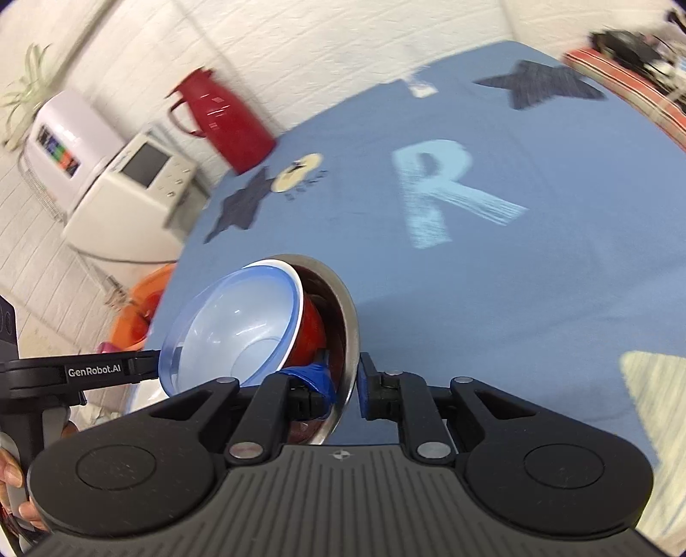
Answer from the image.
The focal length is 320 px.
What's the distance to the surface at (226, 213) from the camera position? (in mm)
approx. 646 millimeters

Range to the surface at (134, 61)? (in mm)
approx. 581 millimeters

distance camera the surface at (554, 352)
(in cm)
approx. 18.6 centimeters

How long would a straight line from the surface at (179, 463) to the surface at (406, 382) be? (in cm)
approx. 6.7 centimeters

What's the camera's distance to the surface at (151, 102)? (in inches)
approx. 27.1 inches

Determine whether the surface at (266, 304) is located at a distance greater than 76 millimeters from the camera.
yep

